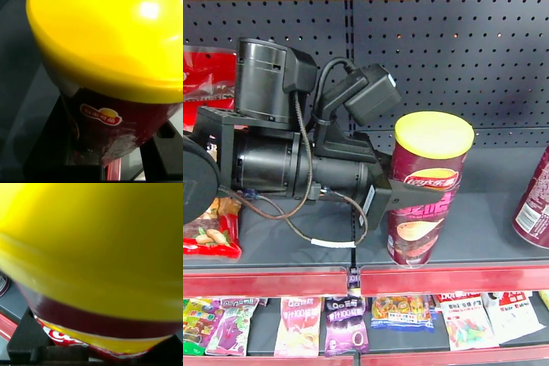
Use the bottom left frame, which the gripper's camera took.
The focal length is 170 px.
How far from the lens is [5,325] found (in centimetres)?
24.7

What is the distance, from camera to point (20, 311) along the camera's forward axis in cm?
25.3

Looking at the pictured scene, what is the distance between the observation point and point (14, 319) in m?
0.25

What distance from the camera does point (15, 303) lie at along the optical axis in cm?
25.8
